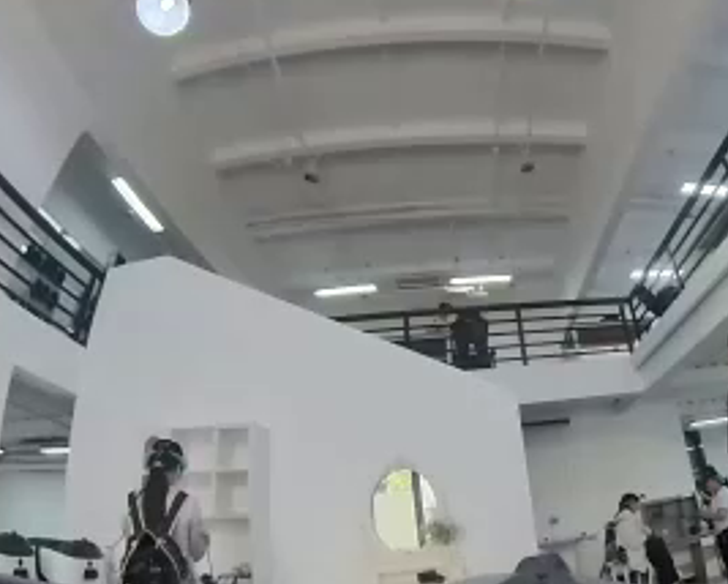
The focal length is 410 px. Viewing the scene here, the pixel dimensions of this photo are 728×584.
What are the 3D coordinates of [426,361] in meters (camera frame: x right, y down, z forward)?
(0.464, 0.531, 3.187)

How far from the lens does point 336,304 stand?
926.5 cm

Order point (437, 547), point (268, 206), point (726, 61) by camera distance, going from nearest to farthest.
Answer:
point (437, 547), point (726, 61), point (268, 206)

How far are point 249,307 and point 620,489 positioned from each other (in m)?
4.702

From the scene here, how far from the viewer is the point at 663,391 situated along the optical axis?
13.283 ft

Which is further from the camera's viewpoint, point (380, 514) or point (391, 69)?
point (391, 69)

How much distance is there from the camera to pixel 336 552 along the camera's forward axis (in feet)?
8.420

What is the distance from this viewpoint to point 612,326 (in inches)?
182.28

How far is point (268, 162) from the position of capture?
260.46 inches

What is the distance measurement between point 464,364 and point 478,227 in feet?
10.566

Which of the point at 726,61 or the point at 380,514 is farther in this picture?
the point at 726,61

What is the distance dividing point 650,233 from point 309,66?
6421mm

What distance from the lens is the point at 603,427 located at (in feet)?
14.875

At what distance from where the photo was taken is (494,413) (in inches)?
112.61

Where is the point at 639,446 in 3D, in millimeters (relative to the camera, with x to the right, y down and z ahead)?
(3449, 1978, 4224)

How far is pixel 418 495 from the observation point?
263.6 centimetres

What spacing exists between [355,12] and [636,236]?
6.065 meters

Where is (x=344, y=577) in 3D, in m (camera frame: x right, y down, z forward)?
(-0.264, 1.834, 2.456)

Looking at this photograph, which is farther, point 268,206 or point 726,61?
point 268,206

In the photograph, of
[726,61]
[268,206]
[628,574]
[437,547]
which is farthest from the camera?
[268,206]

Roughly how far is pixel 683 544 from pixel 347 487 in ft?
14.598

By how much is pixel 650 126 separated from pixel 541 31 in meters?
1.821

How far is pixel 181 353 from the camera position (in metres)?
3.688
